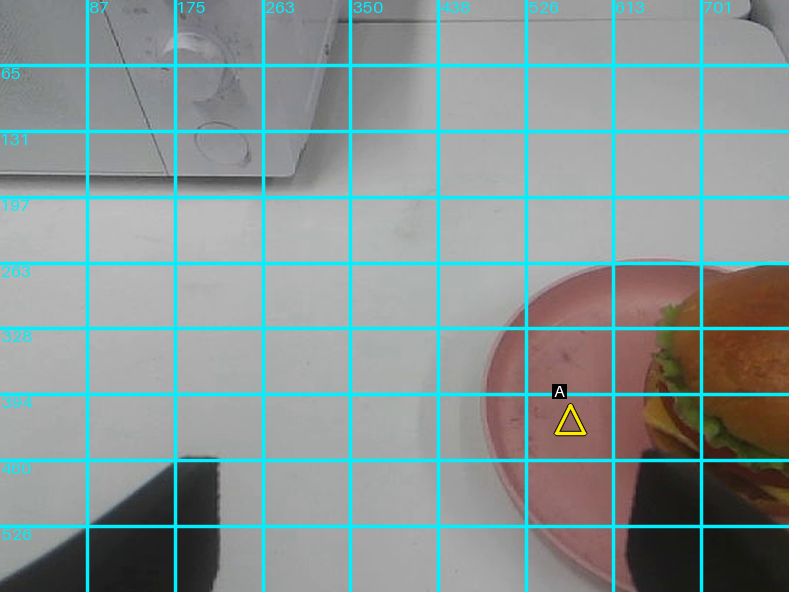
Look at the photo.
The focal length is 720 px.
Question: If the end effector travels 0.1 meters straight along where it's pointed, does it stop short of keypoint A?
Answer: Yes

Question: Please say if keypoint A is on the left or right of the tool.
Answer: Right

